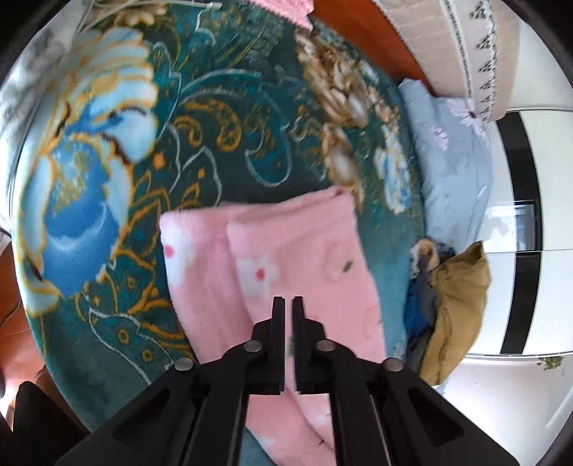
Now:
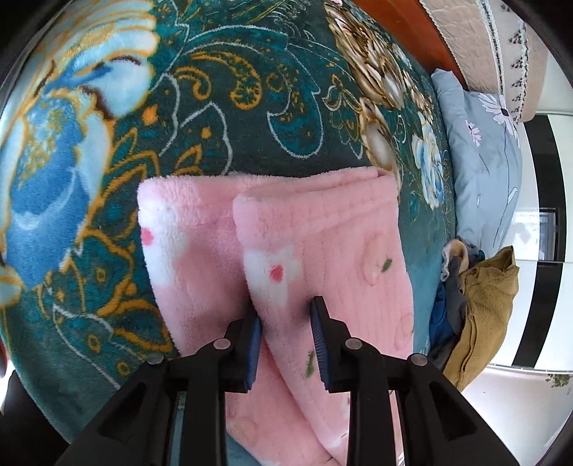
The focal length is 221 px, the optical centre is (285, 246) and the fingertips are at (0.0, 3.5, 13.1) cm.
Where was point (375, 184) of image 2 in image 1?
[330, 204]
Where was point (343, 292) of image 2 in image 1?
[312, 289]
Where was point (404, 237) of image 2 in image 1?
[366, 242]
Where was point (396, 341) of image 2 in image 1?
[365, 331]
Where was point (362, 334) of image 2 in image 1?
[331, 324]
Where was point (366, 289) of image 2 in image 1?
[329, 286]
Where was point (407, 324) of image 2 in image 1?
[374, 315]
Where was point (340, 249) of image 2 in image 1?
[306, 256]
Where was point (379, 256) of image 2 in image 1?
[339, 260]
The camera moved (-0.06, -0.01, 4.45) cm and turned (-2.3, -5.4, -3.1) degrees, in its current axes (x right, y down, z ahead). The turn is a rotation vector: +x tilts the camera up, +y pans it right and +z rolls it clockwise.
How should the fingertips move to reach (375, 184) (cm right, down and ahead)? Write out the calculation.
In image 1: (330, 204)
Lens distortion: too large to triangulate
Estimated depth ≈ 15.2 cm
Right of the camera ≈ 6.8 cm
Down from the camera ≈ -4.7 cm
From the fingertips = (right, down, depth) - fingertips = (6.8, -4.7, 15.2) - (0.0, 3.5, 13.1) = (6.8, -8.2, 2.1) cm
Between the fingers? no
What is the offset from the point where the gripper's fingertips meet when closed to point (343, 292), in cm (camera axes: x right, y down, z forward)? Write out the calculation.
In image 1: (312, 289)
Lens distortion: too large to triangulate
Estimated depth ≈ 14.2 cm
Right of the camera ≈ 3.9 cm
Down from the camera ≈ 3.1 cm
From the fingertips = (right, down, depth) - fingertips = (3.9, 3.1, 14.2) - (0.0, 3.5, 13.1) = (3.9, -0.4, 1.1) cm
Between the fingers? maybe
